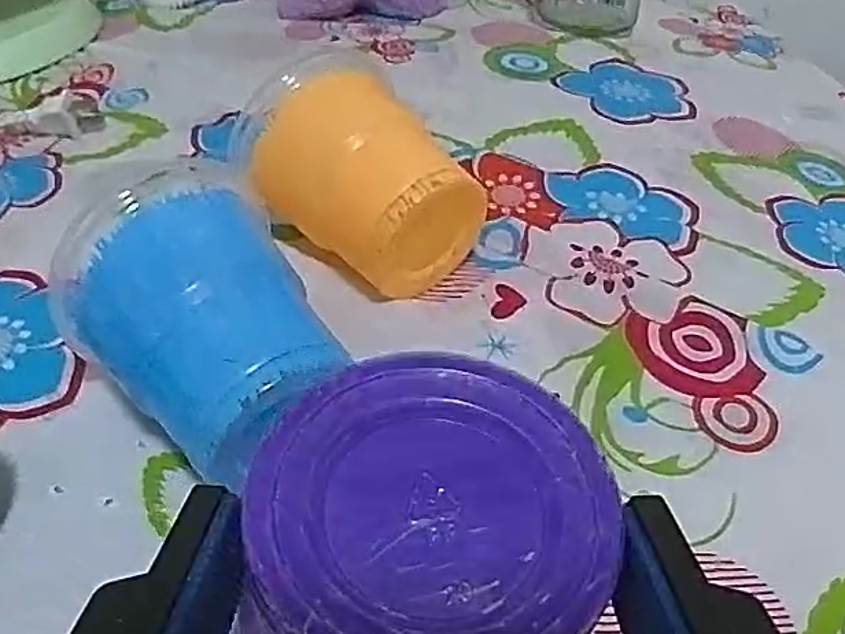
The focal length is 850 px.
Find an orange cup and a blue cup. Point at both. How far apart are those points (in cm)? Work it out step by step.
Orange cup: at (371, 195), depth ≈ 29.0 cm
Blue cup: at (192, 325), depth ≈ 21.7 cm
Offset in the image plane ≈ 6.0 cm
Depth offset = 29.0 - 21.7 = 7.3 cm
Distance = √(offset in the image plane² + depth offset²) = √(6.0² + 7.3²) = 9.4 cm
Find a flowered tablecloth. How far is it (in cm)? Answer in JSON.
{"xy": [823, 319], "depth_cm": 31.3}
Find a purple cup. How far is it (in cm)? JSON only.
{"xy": [432, 572], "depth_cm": 10.4}
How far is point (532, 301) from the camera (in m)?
0.32
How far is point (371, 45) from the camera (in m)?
0.53
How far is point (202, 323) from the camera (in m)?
0.22
